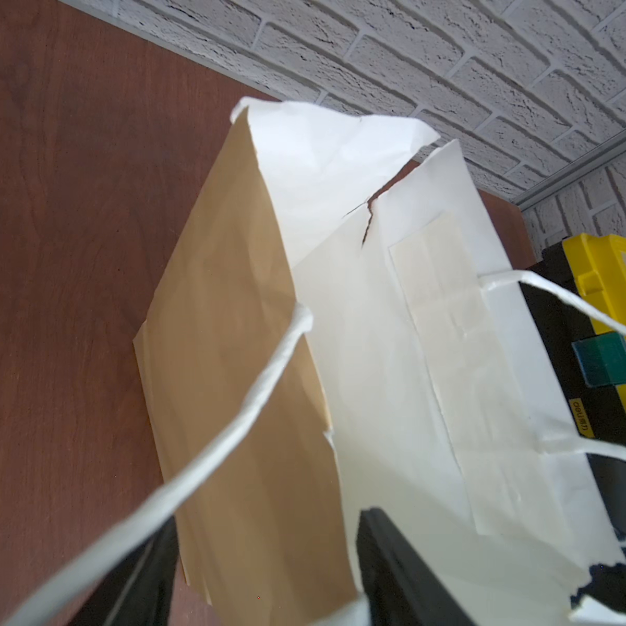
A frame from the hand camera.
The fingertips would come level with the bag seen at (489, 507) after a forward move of 60 millimetres.
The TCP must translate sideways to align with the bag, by 114 millimetres right.
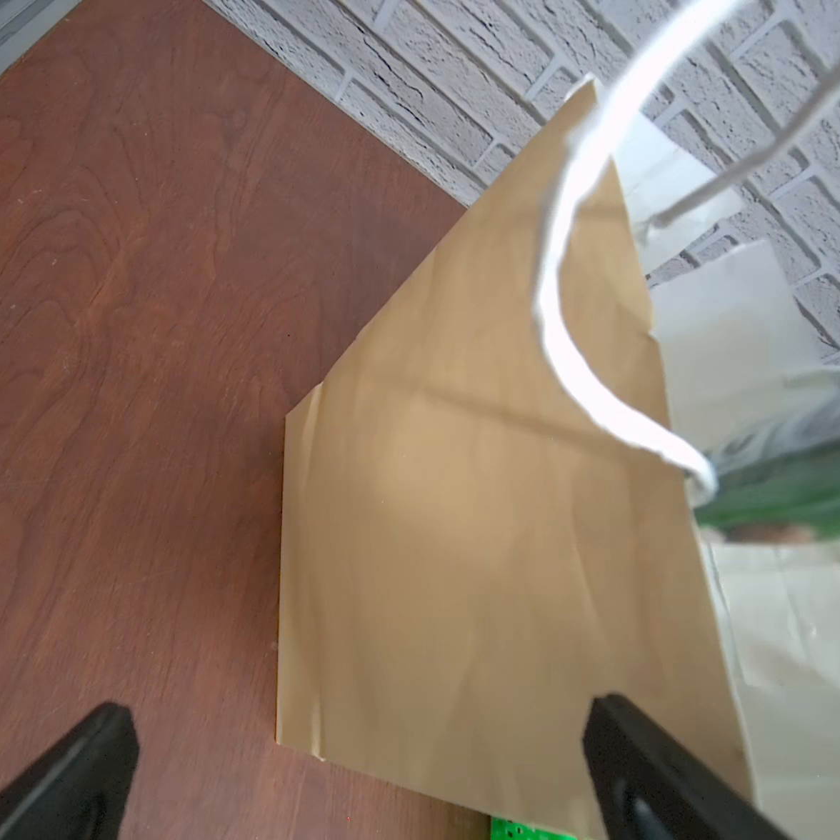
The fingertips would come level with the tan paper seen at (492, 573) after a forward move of 65 millimetres.
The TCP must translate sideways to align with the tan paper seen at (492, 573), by 43 millimetres right.
